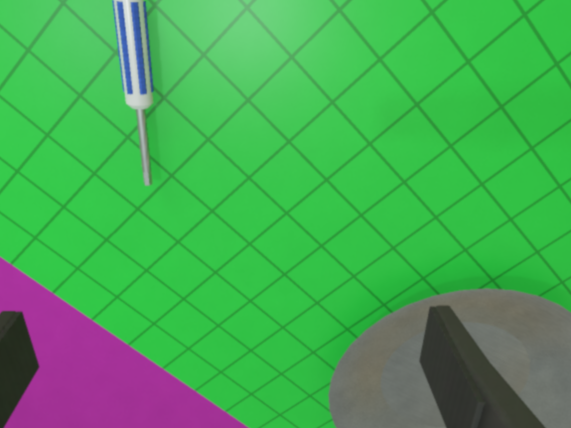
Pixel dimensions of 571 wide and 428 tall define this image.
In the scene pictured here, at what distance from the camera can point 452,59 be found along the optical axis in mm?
291

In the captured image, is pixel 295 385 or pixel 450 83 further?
pixel 295 385

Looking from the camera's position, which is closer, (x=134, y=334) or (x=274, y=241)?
(x=274, y=241)

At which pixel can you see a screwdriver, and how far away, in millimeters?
(135, 64), 277 millimeters

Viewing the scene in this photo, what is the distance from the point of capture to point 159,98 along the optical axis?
0.997 feet

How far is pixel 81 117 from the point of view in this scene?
1.017ft

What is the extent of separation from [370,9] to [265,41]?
65mm

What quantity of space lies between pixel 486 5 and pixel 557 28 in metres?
0.047

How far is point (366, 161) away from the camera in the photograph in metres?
0.323

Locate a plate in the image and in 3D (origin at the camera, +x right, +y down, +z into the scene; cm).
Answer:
[508,334], at (18.7, 10.1, 39.0)

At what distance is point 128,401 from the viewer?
5.258 ft

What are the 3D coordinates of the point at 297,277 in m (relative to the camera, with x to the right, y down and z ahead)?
(0.009, 0.051, 0.369)

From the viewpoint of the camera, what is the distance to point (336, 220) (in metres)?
0.345

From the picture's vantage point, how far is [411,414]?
1.434ft

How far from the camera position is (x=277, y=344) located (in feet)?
1.321

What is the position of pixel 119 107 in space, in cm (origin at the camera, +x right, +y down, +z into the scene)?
(-11.0, -7.0, 30.7)

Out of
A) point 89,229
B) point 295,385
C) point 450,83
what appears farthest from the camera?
point 295,385

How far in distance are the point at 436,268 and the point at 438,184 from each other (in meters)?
0.073

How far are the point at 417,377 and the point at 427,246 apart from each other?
0.136 m
